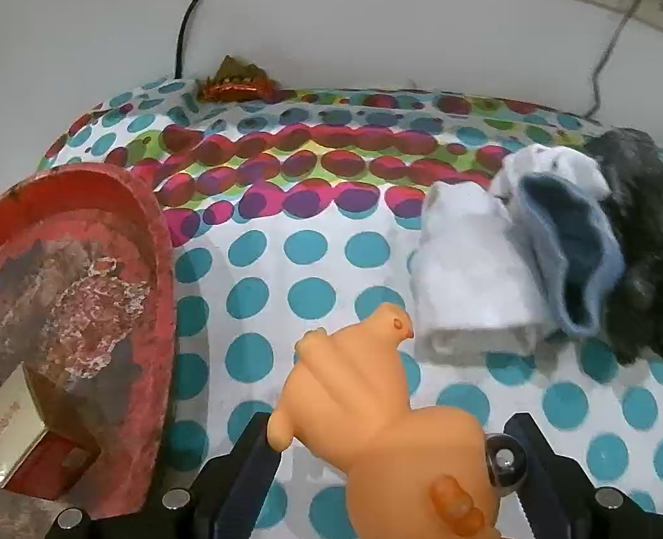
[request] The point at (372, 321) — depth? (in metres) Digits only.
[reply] 0.114
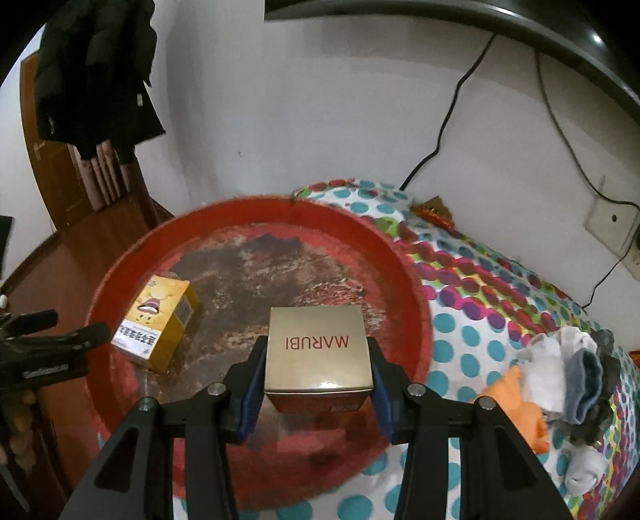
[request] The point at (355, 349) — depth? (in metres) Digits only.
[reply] 0.100
